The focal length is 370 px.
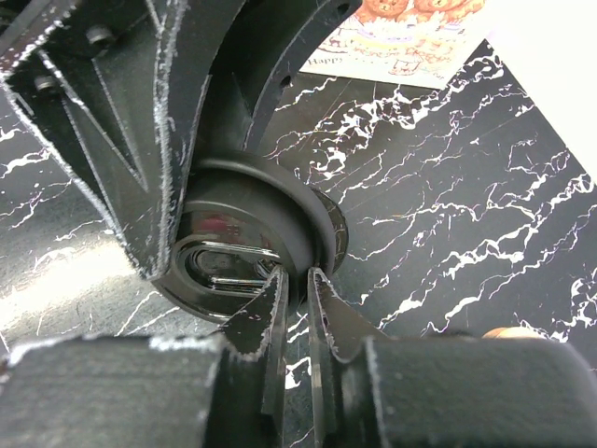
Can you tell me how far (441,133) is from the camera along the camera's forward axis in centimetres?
48.3

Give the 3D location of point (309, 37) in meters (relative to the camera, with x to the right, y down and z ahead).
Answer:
(0.002, -0.067, 0.129)

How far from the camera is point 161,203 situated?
122mm

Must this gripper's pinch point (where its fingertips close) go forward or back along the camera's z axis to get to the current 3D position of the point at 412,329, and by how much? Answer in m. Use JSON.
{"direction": "forward", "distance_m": 0.255}

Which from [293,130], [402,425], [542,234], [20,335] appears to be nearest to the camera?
[402,425]

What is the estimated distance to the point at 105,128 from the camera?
12.0cm

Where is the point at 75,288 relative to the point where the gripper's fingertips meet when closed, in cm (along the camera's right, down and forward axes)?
(-21.8, 4.0, 20.2)

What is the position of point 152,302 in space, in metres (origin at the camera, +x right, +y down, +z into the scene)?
(-0.149, 0.074, 0.361)

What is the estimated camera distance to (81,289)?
0.35m

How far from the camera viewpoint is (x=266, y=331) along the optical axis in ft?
0.28

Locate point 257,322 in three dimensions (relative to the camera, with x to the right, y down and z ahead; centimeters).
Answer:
(-1.1, 2.3, 9.0)

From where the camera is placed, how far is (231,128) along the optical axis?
13.7 cm

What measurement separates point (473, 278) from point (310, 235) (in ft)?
1.18

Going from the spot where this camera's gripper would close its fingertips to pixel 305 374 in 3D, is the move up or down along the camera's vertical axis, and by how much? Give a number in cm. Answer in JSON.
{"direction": "down", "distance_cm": 13.0}

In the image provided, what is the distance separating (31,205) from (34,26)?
12.91 inches

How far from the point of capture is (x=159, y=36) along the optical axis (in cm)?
9.4

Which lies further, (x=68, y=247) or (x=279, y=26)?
(x=68, y=247)

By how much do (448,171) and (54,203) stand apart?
0.45m

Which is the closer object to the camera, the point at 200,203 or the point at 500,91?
the point at 200,203

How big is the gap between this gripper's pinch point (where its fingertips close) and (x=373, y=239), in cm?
28.7

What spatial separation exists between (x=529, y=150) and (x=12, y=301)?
63.5cm

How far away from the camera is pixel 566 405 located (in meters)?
0.03

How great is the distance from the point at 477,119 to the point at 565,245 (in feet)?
0.67

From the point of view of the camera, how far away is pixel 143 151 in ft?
0.39

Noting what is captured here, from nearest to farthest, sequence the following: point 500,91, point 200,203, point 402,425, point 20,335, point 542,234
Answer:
point 402,425, point 200,203, point 20,335, point 542,234, point 500,91

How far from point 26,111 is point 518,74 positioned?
61.1 centimetres

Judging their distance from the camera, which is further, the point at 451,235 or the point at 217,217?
the point at 451,235
